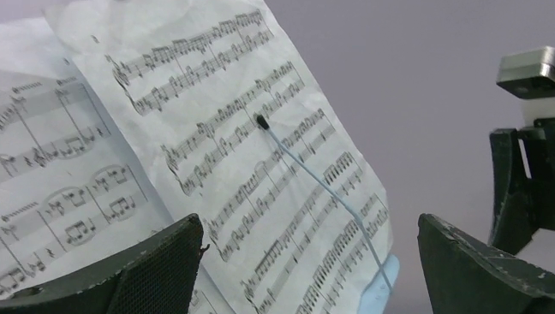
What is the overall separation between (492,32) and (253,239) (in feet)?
1.728

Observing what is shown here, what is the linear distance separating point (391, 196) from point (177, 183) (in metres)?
0.599

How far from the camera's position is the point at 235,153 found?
0.901ft

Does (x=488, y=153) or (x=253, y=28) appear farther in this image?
(x=488, y=153)

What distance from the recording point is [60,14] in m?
0.196

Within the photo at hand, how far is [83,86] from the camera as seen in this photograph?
0.662 ft

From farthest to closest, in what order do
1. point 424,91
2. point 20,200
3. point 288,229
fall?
point 424,91 > point 288,229 > point 20,200

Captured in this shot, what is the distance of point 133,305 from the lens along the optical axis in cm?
9.3

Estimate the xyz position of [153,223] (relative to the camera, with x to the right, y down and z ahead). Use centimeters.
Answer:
(-7.0, 3.8, 21.4)

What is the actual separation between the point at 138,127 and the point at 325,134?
0.184 m

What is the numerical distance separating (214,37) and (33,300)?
24.7 centimetres

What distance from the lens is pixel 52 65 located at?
0.193m

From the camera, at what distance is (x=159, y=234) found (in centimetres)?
12.1

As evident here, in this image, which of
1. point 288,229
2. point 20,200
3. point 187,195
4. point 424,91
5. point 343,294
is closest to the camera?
point 20,200

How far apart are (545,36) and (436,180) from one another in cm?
30.0

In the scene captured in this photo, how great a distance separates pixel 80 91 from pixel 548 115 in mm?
327

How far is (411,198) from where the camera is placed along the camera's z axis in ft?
2.416

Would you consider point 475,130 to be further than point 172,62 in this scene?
Yes

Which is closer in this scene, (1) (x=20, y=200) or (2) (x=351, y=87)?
(1) (x=20, y=200)

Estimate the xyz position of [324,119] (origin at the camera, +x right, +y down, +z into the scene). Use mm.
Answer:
(46, -36, 358)

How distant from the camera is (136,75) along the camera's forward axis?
0.735 ft

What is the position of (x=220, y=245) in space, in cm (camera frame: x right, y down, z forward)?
(-3.7, 5.8, 24.3)

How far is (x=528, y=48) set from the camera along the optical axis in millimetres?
552
